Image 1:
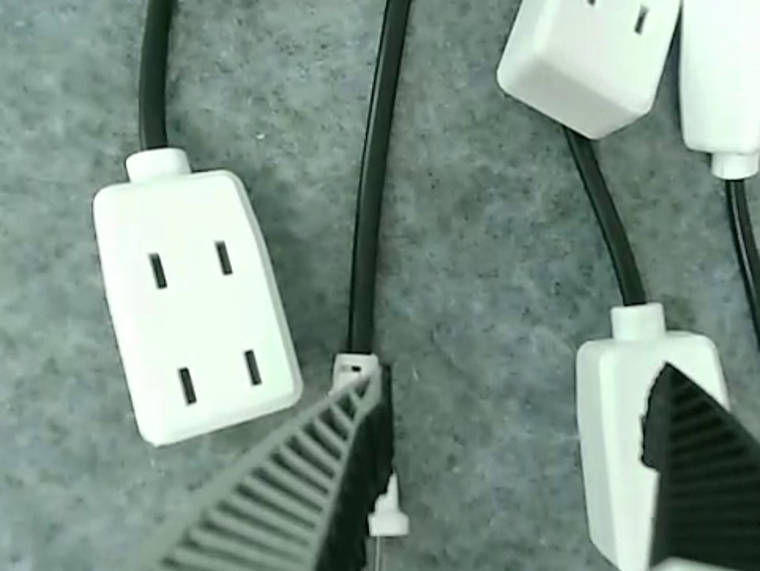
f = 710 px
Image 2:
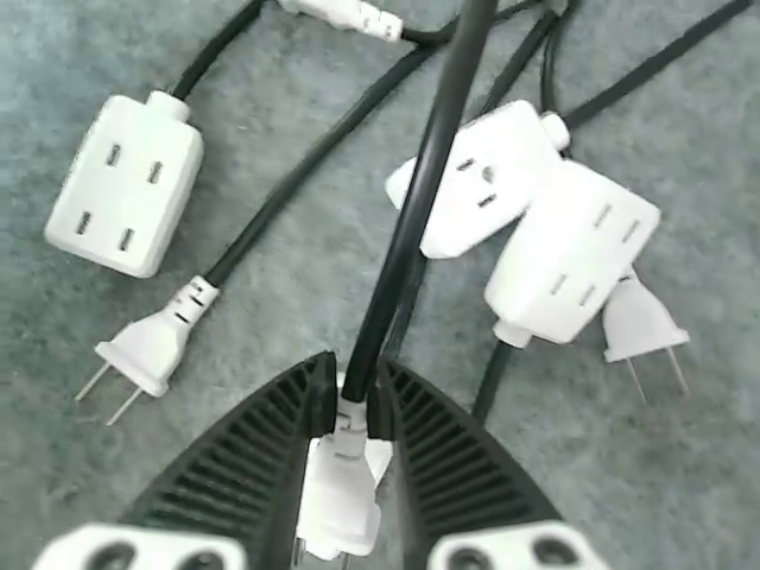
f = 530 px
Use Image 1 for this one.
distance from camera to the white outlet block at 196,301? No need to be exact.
I'd say 5 inches.
